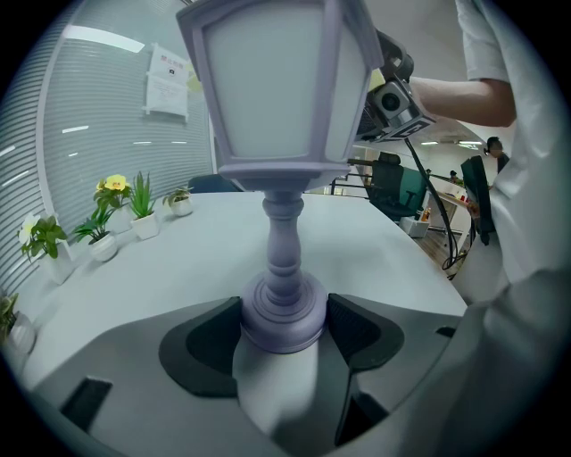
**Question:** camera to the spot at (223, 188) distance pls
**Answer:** Seen from the camera, the spot at (223, 188) lies at a depth of 34.9 in.

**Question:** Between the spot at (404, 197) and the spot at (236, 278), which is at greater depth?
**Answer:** Checking the spot at (404, 197) against the spot at (236, 278), the farther from the camera turns out to be the spot at (404, 197).

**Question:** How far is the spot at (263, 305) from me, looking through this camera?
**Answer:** Looking through the camera, the spot at (263, 305) is about 3.2 in away.

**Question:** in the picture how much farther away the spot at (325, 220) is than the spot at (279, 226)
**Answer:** The additional distance from the camera to the spot at (325, 220), beyond the spot at (279, 226), is 8.9 in.

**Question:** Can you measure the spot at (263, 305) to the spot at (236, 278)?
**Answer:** The direct distance between the spot at (263, 305) and the spot at (236, 278) works out to 2.9 in.

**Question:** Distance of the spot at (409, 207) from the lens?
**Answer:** From where the picture was taken, the spot at (409, 207) is about 56.5 in away.

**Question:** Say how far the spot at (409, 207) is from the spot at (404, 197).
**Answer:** In the real scene, the spot at (409, 207) and the spot at (404, 197) are separated by 6.5 in, point to point.

